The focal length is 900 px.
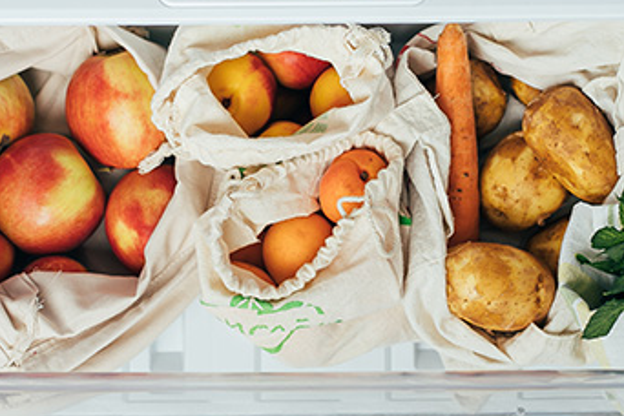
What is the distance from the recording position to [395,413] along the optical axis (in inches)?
25.2

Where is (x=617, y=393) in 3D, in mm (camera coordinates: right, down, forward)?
(212, 128, 625)

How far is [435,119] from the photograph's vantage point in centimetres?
76

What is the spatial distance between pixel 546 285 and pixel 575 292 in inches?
1.0

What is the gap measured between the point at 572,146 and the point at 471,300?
151 millimetres

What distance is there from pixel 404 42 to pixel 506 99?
11cm

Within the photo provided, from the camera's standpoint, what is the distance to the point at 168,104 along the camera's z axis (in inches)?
29.1

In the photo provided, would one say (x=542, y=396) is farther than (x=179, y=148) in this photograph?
No

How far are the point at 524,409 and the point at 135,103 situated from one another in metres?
0.40

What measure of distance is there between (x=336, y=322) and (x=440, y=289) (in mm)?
90

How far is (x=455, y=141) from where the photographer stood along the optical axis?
30.6 inches

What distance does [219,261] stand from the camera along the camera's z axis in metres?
0.71

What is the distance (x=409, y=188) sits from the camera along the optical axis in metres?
0.78

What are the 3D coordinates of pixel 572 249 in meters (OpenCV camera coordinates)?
(0.21, 0.03, 0.73)

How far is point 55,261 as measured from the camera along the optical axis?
2.60 feet

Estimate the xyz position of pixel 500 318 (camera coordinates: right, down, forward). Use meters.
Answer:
(0.15, 0.09, 0.72)

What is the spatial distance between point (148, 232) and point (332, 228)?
162 millimetres

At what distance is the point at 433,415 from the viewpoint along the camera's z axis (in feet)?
2.13

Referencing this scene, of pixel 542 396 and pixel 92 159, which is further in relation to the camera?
pixel 92 159

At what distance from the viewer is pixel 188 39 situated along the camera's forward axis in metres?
0.74

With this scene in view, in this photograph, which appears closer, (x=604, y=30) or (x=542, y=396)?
(x=542, y=396)
